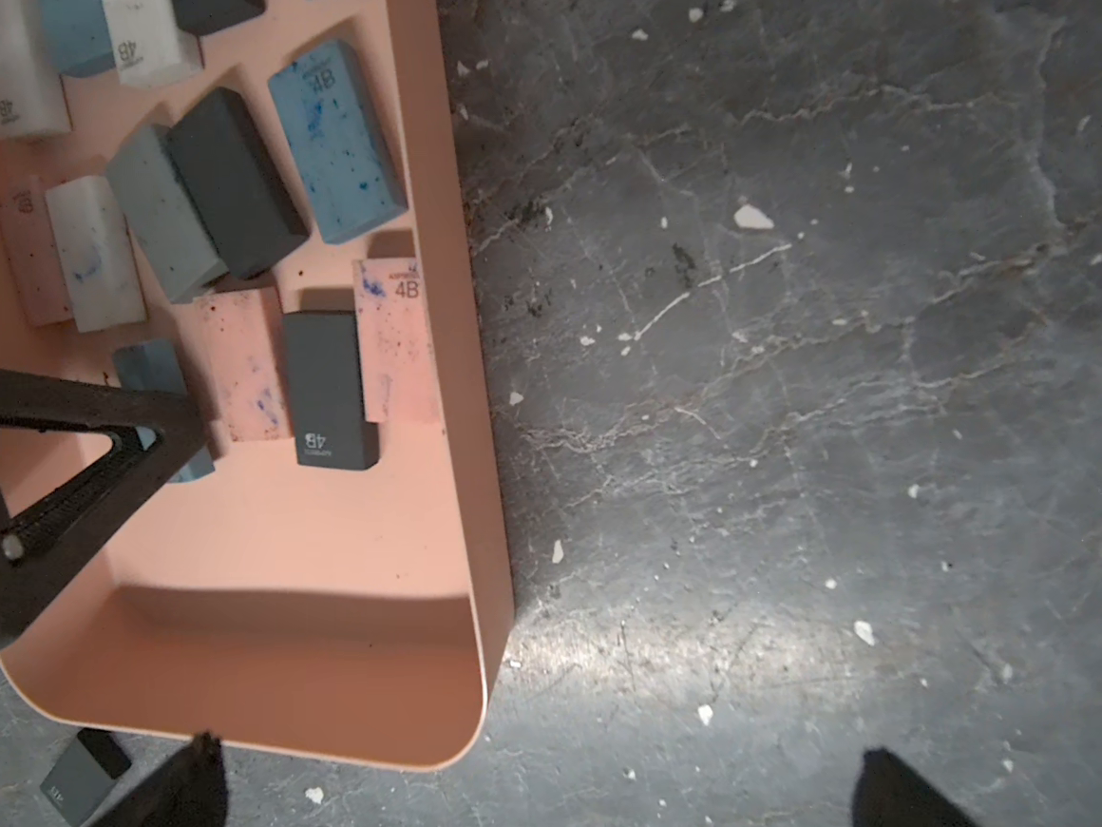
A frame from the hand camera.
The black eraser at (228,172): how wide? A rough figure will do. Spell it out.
Twenty-eight millimetres.
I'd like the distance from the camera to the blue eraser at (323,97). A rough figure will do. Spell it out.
One hundred seventy-five millimetres.
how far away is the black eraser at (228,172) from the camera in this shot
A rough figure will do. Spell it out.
One hundred eighty-seven millimetres.
